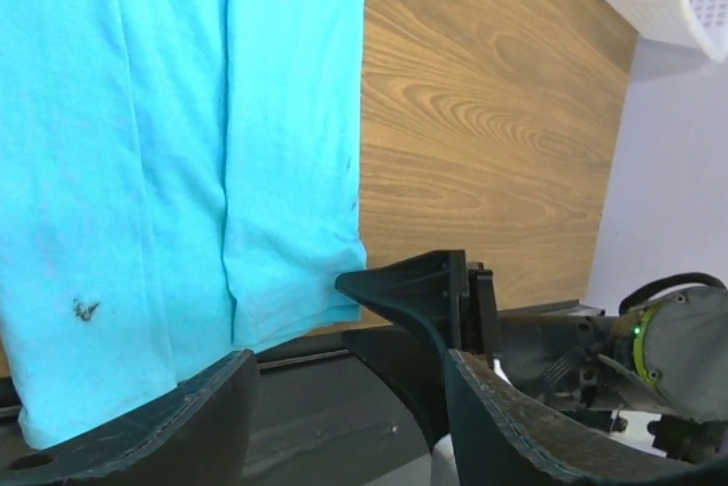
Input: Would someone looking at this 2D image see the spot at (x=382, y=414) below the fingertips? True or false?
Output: true
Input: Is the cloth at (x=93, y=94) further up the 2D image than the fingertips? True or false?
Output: true
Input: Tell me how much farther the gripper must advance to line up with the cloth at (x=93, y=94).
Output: about 0.144 meters
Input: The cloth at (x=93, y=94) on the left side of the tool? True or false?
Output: true
